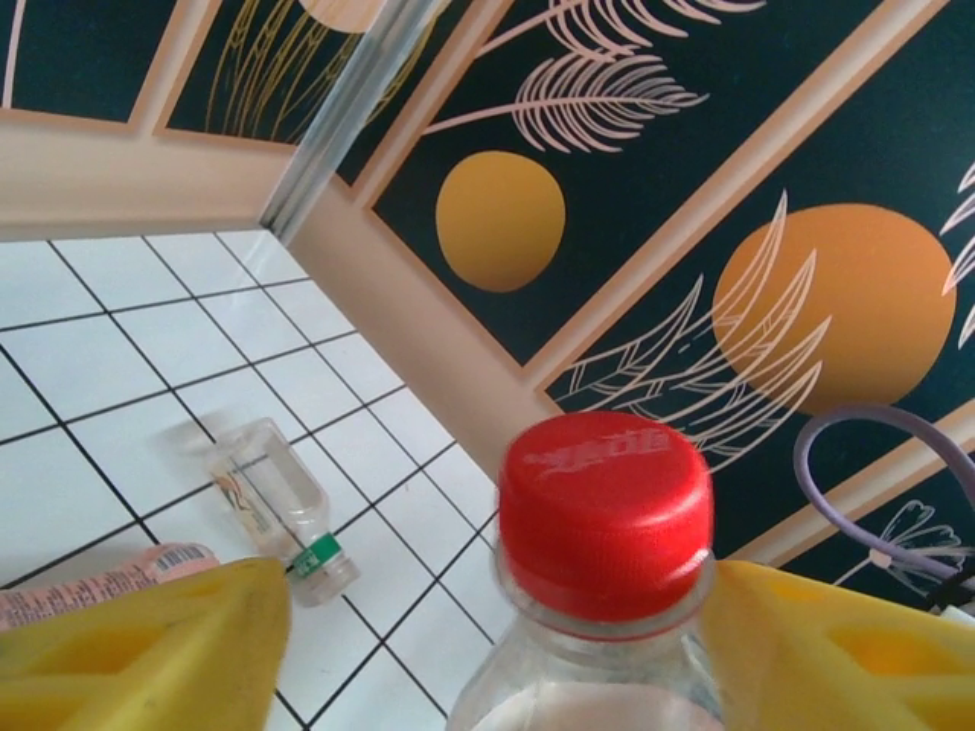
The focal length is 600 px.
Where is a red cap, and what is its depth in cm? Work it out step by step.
Location: (607, 501)
Edge pixels: (500, 516), (712, 516)
Size in the image = 712 - 500 = 212 px
True size ≈ 2.9 cm
Distance from the camera = focal length · true size / size in the image = 600 · 2.9 / 212 = 8.2 cm
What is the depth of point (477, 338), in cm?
82.0
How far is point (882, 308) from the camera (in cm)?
61.8
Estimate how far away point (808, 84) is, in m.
0.60
